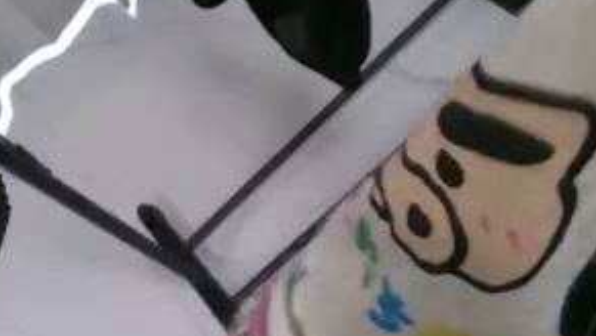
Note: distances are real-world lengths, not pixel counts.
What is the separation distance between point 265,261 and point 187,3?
2.072 feet

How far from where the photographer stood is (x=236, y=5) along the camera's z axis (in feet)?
4.643

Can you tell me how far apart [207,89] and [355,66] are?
51.9 centimetres

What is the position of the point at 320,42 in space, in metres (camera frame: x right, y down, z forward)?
(0.025, -0.156, 0.851)

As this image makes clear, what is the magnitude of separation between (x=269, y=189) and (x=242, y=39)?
0.348m

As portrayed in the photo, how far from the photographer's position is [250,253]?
116.4 centimetres

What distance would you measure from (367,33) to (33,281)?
82.4cm

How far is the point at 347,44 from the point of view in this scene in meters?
0.862

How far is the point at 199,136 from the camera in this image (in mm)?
1301

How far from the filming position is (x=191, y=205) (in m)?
1.241

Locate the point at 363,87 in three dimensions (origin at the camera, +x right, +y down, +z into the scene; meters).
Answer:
(0.113, -0.144, 1.242)

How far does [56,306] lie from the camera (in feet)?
4.009

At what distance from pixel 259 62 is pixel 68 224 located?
19.76 inches

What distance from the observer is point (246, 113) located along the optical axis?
1.294 metres

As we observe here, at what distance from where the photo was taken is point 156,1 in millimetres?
1487

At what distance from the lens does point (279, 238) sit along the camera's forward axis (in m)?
1.160

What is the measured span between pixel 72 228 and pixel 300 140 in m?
0.488

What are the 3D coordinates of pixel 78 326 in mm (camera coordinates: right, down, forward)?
(-411, 298, 1191)
